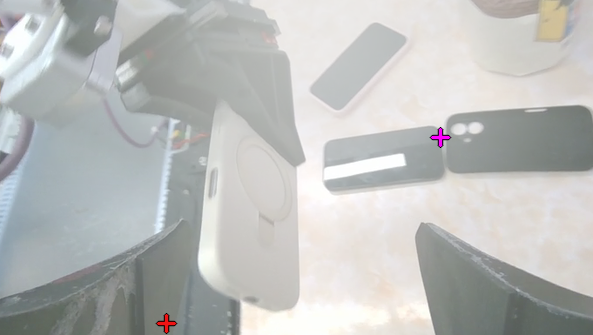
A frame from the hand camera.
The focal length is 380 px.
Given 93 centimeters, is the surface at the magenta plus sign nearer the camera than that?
yes
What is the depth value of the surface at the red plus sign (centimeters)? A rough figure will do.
Close to 12 centimeters.
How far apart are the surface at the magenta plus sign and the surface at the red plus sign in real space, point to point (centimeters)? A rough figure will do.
Estimated: 40 centimeters.
